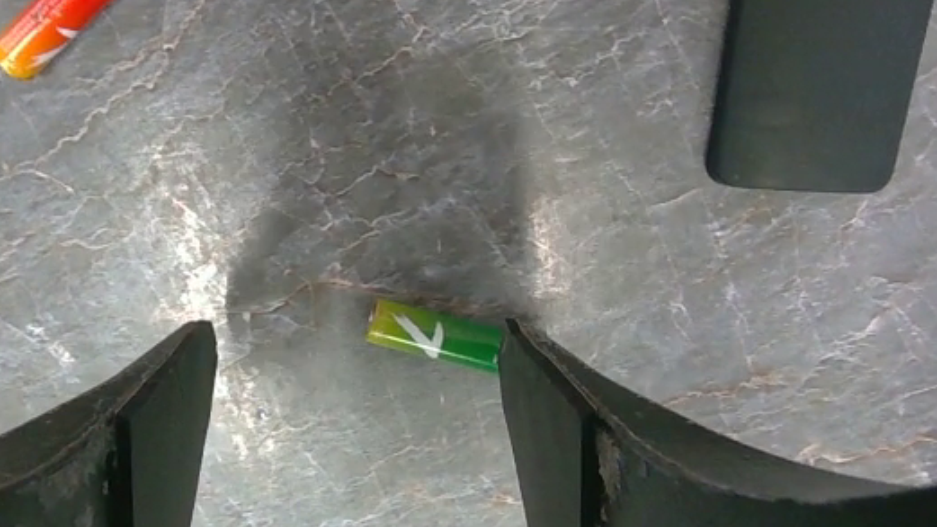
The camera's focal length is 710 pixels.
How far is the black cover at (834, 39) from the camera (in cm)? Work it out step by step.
True span: about 4.0 cm
Opposite edges: (727, 23), (920, 53)
Span in the image = sqrt((920 - 727)^2 + (53 - 23)^2) = 195 px
Depth = focal length * true span / span in the image = 710 * 4.0 / 195 = 14.6 cm
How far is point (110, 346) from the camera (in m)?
0.169
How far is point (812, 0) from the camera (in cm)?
14.0
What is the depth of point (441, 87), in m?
0.151
